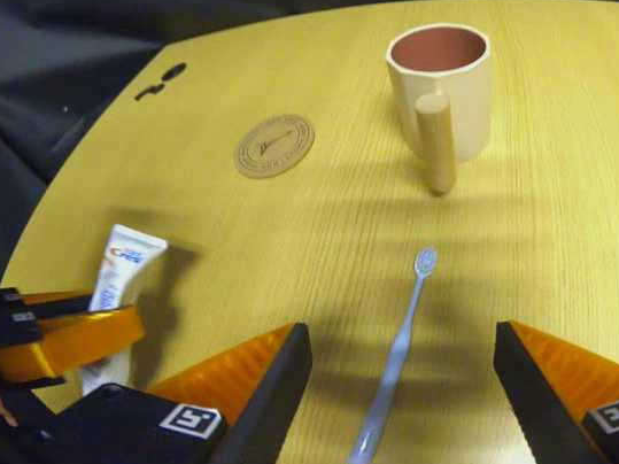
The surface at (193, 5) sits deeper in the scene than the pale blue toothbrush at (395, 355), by 304 mm.
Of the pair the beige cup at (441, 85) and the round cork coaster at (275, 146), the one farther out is the round cork coaster.
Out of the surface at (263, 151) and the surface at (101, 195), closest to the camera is the surface at (263, 151).
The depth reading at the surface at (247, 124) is 419 mm.
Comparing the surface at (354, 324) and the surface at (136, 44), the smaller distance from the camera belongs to the surface at (354, 324).
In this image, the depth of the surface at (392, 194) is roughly 295 mm.
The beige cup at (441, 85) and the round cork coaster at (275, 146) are 205 mm apart.
